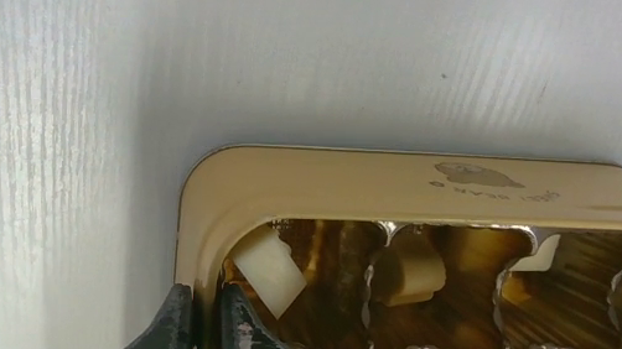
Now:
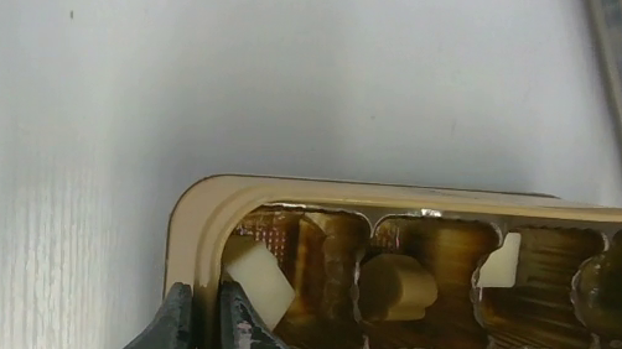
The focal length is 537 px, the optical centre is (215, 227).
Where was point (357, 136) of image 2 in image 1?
[421, 98]
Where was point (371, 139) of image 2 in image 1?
[437, 101]
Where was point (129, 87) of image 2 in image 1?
[126, 22]
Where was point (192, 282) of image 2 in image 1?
on the gripper
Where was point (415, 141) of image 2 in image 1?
[493, 106]
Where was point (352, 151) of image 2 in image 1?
[411, 117]
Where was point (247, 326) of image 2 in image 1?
on the gripper
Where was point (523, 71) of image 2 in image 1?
out of view
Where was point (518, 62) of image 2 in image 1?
out of view
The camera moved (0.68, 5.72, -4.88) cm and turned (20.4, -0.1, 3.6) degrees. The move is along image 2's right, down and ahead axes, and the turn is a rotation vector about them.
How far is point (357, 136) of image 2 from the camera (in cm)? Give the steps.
Match in image 1: (421, 98)
Lens distortion: small
With the camera's turn undone = (421, 98) rotated by (-20.4, 0.1, -3.6) degrees = (415, 279)
Disparity in y = 279 − 136 = 143 px
Pixels from centre = 279 − 227 = 52 px
Depth = (focal length × move down − pixels from centre × move ahead) / disparity = (537 × 5.72 − 52 × (-4.88)) / 143 = (3071.64 − (-253.76)) / 143 = 3325.4 / 143 = 23.3 cm
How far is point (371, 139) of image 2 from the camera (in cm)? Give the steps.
Match in image 1: (437, 101)
Lens distortion: small
With the camera's turn undone = (437, 101) rotated by (-20.4, 0.1, -3.6) degrees = (431, 281)
Disparity in y = 281 − 139 = 142 px
Pixels from centre = 281 − 227 = 54 px
Depth = (focal length × move down − pixels from centre × move ahead) / disparity = (537 × 5.72 − 54 × (-4.88)) / 142 = (3071.64 − (-263.52)) / 142 = 3335.16 / 142 = 23.5 cm
